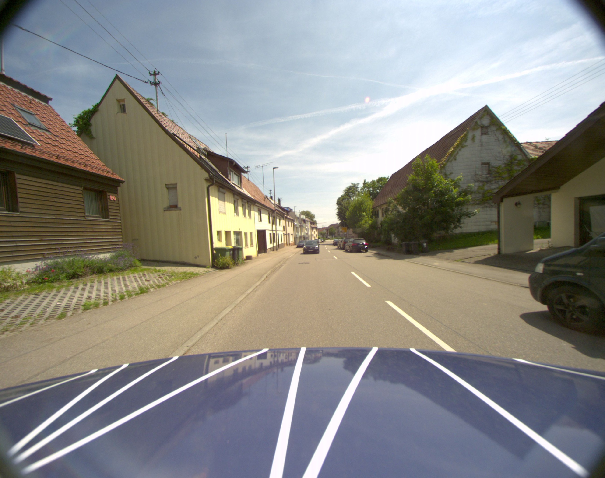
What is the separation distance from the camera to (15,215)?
5.44 m

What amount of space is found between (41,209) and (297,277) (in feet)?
26.8

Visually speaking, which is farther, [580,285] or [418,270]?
[418,270]

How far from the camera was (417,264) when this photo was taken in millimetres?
12001

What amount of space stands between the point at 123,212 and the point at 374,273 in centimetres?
1226

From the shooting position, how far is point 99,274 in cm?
693

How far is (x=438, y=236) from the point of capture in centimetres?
1706

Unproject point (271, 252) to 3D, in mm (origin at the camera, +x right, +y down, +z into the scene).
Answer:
(-3589, 1267, 23868)

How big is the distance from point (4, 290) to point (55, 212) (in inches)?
94.3

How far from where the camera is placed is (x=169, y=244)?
10.2 metres

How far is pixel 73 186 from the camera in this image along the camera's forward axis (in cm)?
687

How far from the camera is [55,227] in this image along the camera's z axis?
631cm

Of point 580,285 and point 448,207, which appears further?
point 448,207

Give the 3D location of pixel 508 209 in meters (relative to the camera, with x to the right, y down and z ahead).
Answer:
(10.03, -1.54, 10.41)

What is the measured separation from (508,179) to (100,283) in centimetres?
2501

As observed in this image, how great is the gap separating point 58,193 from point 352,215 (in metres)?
29.6

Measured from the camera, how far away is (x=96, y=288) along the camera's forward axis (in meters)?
6.21

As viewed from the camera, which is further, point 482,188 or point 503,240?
point 482,188

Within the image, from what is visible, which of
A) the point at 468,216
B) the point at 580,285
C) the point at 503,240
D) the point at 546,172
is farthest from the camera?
the point at 468,216

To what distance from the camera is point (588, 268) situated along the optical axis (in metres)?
3.05

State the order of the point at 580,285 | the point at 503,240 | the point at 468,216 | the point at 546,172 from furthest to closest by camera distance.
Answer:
the point at 468,216 → the point at 503,240 → the point at 546,172 → the point at 580,285

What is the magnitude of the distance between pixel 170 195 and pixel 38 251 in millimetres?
5097

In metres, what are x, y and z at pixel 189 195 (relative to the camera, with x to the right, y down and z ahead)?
(-5.36, -2.13, 9.97)
